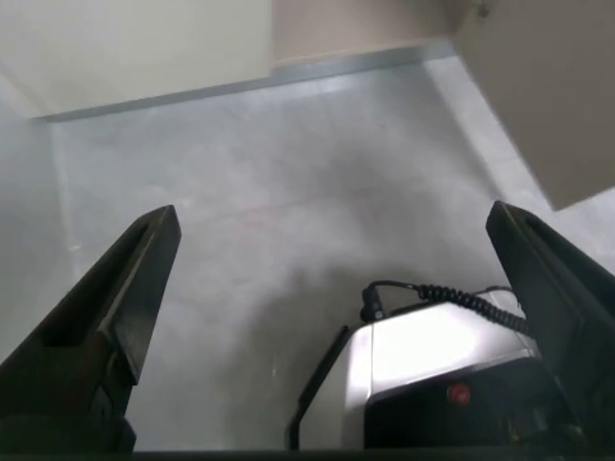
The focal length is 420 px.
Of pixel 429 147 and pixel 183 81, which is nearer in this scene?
pixel 183 81

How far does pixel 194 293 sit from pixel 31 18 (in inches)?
19.62

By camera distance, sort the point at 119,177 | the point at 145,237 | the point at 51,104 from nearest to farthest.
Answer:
the point at 145,237, the point at 51,104, the point at 119,177

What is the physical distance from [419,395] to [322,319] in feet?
0.980

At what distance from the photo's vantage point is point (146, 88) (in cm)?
73.9

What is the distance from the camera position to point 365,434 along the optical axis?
521 millimetres

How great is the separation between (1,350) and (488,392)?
644mm

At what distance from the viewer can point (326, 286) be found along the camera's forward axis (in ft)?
2.722

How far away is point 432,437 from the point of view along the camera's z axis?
522 mm

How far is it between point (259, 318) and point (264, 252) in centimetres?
12.9

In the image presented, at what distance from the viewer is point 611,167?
635 millimetres

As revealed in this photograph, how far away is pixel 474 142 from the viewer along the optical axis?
944 millimetres

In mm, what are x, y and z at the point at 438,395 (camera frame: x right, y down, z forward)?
(172, 215, 541)

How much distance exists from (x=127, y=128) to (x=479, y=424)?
2.721ft

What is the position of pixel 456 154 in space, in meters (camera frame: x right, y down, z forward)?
(0.333, -0.170, 0.932)

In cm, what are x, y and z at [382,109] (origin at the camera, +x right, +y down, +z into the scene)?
(16.9, -27.3, 94.4)

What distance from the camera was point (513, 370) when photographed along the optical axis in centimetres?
55.3

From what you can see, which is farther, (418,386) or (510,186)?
(510,186)

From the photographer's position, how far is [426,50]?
90.3cm

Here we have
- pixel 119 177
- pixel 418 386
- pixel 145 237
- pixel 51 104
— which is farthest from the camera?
pixel 119 177

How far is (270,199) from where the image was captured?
866 mm

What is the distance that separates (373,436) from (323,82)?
0.732m

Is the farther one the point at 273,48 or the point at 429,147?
the point at 429,147
